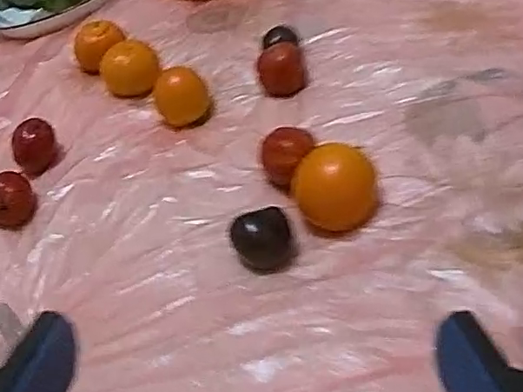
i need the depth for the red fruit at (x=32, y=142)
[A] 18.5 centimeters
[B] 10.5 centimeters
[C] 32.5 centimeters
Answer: C
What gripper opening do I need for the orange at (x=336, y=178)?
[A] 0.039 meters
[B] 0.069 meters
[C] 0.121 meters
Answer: A
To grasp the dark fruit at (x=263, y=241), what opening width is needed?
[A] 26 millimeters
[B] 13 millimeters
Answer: A
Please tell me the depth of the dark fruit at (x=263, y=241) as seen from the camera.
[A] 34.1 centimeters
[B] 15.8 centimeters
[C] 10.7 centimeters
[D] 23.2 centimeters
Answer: D
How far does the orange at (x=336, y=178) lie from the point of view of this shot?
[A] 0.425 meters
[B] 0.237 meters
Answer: B
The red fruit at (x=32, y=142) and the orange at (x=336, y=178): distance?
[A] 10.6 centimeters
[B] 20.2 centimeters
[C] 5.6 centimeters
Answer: B
